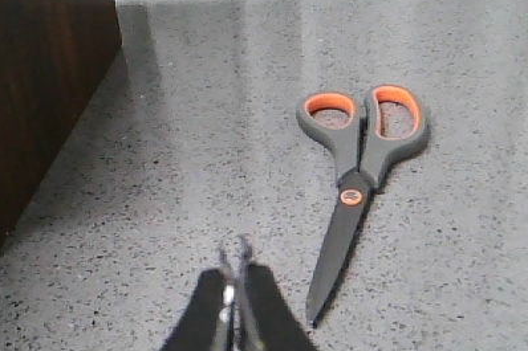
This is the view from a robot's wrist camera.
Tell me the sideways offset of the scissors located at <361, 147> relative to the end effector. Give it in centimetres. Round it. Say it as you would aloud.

eight centimetres to the right

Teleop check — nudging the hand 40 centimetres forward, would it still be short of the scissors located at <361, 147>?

no

